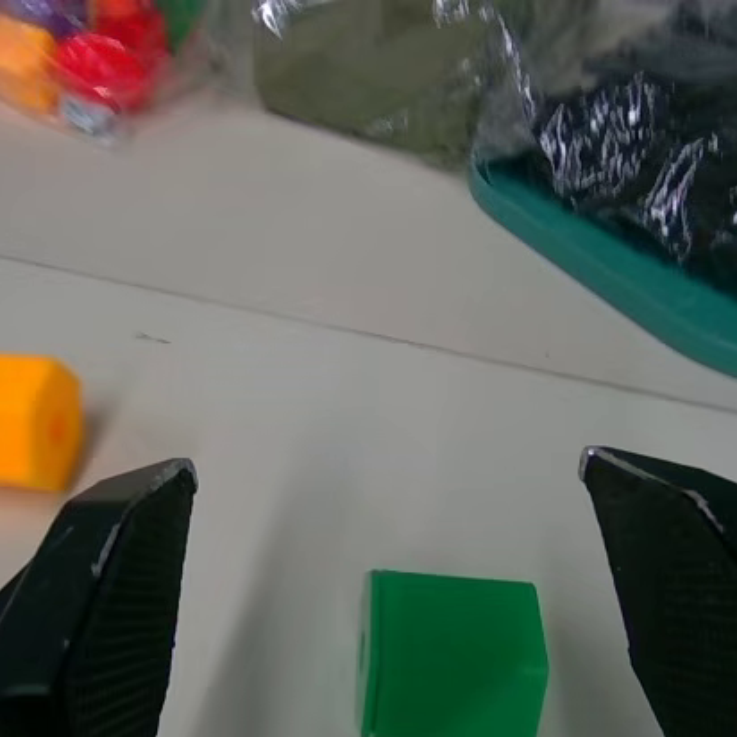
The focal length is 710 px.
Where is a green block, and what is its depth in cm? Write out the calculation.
Pixel: (451, 657)
Endpoints: (360, 654), (547, 670)
Apparent size = √((547 - 360)² + (670 - 654)²) = 188 px
Actual size ≈ 3.3 cm
Distance = focal length × actual size / apparent size = 710 × 3.3 / 188 = 12.5 cm
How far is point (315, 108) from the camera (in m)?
0.34
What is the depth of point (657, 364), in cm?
24.1
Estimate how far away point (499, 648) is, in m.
0.12
